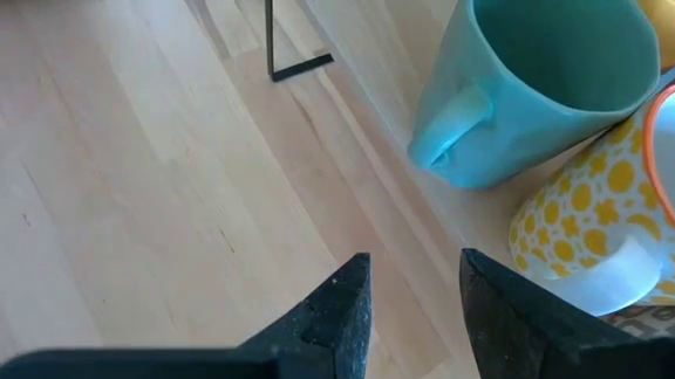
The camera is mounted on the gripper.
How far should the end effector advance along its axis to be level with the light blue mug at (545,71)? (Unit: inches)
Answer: 5 inches
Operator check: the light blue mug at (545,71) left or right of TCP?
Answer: right
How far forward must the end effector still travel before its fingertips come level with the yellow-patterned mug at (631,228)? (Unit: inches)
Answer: 1 inch
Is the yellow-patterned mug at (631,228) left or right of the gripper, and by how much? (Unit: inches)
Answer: right: 3 inches
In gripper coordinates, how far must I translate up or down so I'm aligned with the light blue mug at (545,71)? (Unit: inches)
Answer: up: 2 inches
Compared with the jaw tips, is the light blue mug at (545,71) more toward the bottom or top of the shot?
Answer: top
